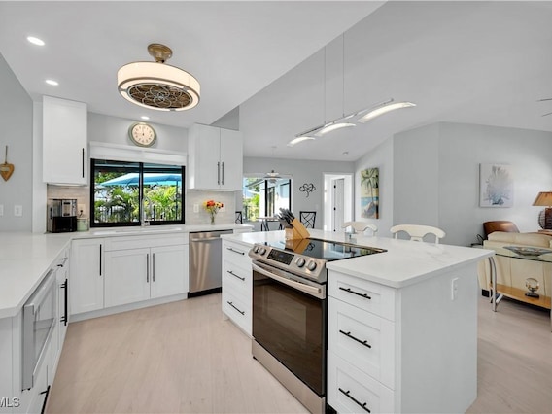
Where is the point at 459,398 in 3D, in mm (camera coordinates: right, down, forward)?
(1048, 1104, 1556)

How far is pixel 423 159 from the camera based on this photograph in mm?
5743

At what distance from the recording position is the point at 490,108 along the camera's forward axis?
516 centimetres

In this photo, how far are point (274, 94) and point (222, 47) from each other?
94.7 inches

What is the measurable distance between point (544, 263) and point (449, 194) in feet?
9.41

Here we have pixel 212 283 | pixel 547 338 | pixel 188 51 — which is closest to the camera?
pixel 188 51

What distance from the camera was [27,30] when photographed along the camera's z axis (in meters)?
1.70

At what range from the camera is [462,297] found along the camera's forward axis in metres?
1.54

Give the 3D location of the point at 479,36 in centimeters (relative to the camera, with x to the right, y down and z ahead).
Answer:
(244, -205, 327)

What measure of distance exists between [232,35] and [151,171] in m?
2.45

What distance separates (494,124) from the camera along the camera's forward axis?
588cm

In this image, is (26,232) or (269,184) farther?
(269,184)

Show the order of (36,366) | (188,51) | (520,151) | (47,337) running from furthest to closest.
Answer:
(520,151) > (188,51) > (47,337) > (36,366)

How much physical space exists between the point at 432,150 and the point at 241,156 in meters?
4.08

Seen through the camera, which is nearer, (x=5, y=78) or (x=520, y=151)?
(x=5, y=78)

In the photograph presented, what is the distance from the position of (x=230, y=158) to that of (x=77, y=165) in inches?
76.8

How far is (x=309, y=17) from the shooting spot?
1679 mm

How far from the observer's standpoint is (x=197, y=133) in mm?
3690

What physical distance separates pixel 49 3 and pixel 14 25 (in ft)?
1.34

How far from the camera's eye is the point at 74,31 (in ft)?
5.69

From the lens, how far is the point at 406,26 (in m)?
2.93

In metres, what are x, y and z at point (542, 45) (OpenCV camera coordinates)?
(3.43, -2.09, 3.55)

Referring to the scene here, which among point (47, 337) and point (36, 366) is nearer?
point (36, 366)
